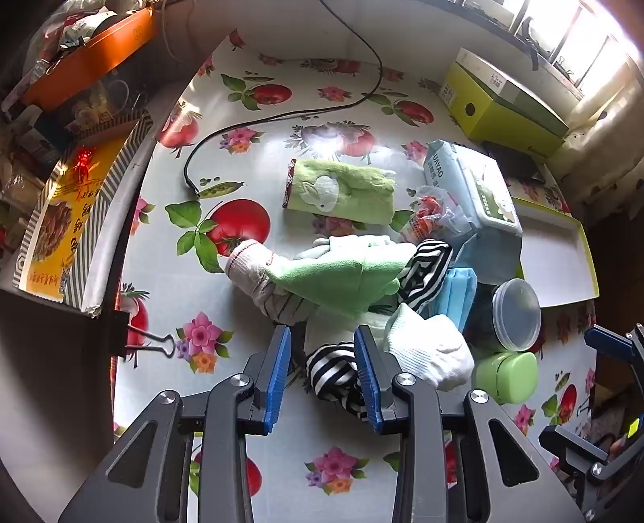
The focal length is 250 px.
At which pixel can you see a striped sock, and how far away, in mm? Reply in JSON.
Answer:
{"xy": [336, 372], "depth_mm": 169}

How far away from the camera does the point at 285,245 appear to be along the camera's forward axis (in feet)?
0.796

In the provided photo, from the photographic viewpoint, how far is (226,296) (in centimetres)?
22.2

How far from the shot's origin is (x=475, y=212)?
0.200 metres

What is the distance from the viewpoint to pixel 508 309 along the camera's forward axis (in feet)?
0.577

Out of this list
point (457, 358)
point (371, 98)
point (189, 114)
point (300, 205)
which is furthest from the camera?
point (371, 98)

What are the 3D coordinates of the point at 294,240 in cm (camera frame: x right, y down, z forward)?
(-2.5, -3.0, 24.5)

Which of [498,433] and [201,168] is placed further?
[201,168]

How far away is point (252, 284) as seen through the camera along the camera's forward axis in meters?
0.191

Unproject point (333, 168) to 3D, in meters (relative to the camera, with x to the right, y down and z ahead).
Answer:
(0.013, -0.100, 0.230)

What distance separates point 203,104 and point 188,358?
1.123 feet

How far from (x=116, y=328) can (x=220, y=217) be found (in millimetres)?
174

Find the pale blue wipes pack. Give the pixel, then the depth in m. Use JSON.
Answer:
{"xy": [469, 181], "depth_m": 0.212}

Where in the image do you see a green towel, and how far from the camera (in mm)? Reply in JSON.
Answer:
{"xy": [342, 191], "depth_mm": 235}

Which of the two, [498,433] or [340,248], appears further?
[340,248]

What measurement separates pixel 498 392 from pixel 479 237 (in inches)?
5.99

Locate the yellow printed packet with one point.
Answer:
[73, 225]

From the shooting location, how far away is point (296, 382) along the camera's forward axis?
203mm

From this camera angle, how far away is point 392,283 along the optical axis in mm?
187

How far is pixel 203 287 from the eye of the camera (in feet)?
0.731

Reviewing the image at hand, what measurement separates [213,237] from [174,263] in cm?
5.1
